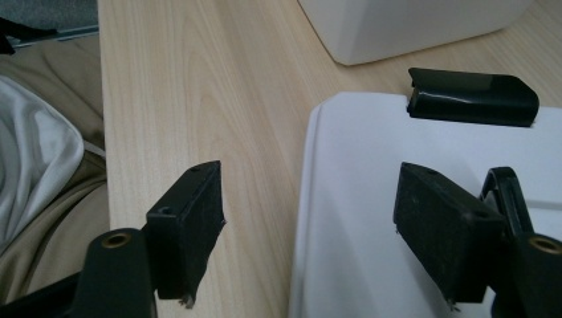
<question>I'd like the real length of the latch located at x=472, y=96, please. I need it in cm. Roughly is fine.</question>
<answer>7 cm</answer>
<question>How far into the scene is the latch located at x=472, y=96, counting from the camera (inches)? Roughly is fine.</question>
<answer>6 in</answer>
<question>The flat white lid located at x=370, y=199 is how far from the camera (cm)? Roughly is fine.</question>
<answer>14 cm</answer>
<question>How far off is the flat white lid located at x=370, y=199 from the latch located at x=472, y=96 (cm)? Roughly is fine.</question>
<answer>9 cm</answer>
